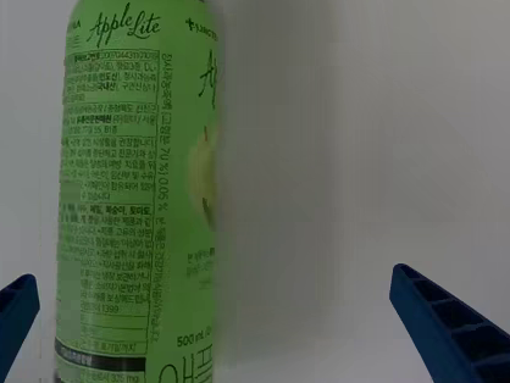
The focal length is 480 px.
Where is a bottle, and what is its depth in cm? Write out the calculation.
Location: (137, 250)
Endpoints: (61, 160), (212, 163)
Size in the image = √((212 − 61)² + (163 − 160)²) = 151 px
Real size ≈ 5.8 cm
Distance from the camera = focal length × real size ÷ size in the image = 480 × 5.8 ÷ 151 = 18.4 cm
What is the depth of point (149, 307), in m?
0.167
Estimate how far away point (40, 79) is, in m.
0.248
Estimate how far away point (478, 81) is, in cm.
20.9
